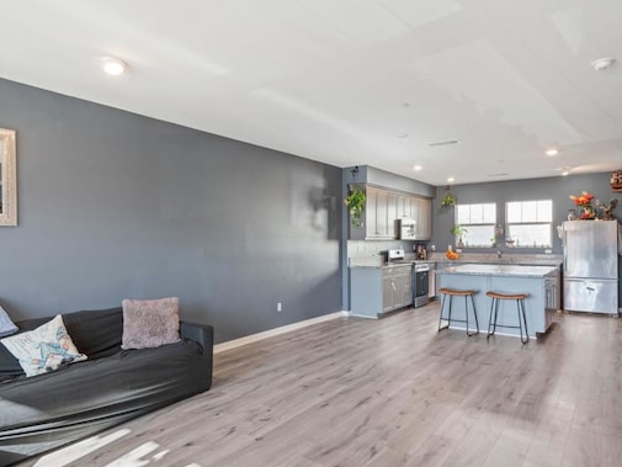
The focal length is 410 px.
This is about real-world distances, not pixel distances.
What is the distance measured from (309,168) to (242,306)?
2514mm

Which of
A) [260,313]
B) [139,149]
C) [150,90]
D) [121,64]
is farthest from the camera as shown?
[260,313]

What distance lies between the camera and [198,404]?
333 cm

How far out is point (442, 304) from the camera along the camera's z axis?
6.37 m

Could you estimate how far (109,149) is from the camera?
3905 mm

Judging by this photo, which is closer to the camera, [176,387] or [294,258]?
[176,387]

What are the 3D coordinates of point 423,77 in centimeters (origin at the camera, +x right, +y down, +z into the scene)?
(89, -124, 339)

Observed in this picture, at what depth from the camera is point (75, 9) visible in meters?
2.32

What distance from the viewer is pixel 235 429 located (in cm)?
291

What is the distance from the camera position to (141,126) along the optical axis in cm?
419

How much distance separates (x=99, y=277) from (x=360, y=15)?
313 cm

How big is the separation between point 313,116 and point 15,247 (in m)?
3.00

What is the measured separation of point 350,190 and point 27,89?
5021mm

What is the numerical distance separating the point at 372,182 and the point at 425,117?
9.38 ft

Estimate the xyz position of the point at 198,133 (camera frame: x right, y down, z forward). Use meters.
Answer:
(-1.32, -1.17, 4.80)

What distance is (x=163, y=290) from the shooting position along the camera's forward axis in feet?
14.3

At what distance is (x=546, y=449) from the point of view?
2708 mm

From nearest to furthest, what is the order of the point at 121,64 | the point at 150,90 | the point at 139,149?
the point at 121,64 < the point at 150,90 < the point at 139,149

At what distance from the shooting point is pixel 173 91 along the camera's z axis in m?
3.58

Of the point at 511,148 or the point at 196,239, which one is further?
the point at 511,148

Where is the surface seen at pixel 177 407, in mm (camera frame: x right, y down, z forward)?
(-1086, 1416, 3273)

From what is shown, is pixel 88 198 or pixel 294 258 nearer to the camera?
pixel 88 198

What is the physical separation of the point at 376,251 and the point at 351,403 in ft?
16.0
